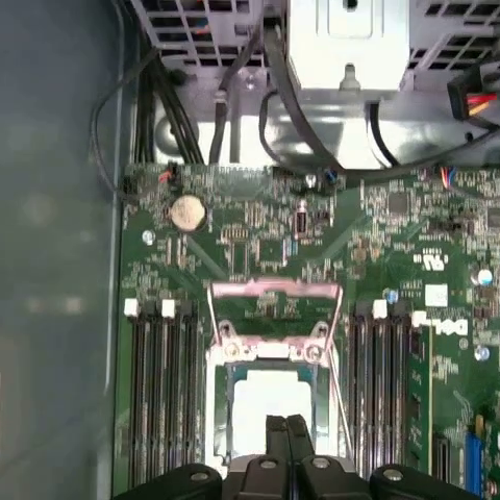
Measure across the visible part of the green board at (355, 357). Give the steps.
Physical span ~ 15.6 cm
Edge pixels: (353, 458), (361, 187)
Apparent span = sqrt((361 - 353)**2 + (458 - 187)**2) = 271 px
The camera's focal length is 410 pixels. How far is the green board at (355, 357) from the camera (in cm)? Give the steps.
Distance from the camera = focal length * physical span / apparent span = 410 * 15.6 / 271 = 23.6 cm
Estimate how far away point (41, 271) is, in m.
0.164
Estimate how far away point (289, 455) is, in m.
0.120
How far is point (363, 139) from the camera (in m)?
0.257
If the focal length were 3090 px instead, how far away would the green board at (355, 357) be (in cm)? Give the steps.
Distance from the camera = focal length * physical span / apparent span = 3090 * 15.6 / 271 = 177.9 cm
